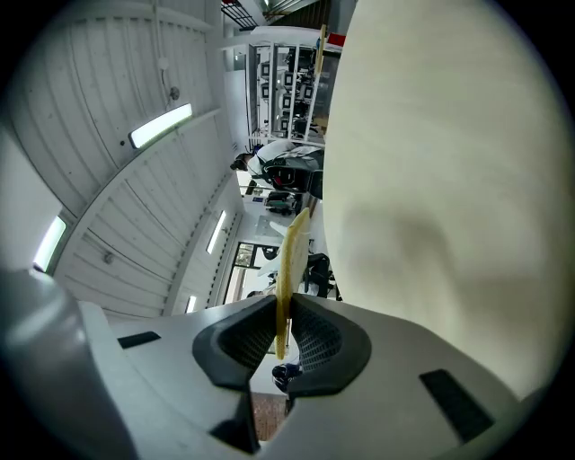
the surface at (360, 244) z distance from camera: 11 inches
nearer to lens (the surface at (189, 149) / the surface at (375, 288)): The surface at (375, 288)
camera depth of the surface at (390, 141): 7 inches
shallower of the surface at (378, 167) and the surface at (177, 310): The surface at (378, 167)
the surface at (217, 226) camera depth: 127 inches
distance the surface at (189, 149) to the surface at (375, 288): 129 inches
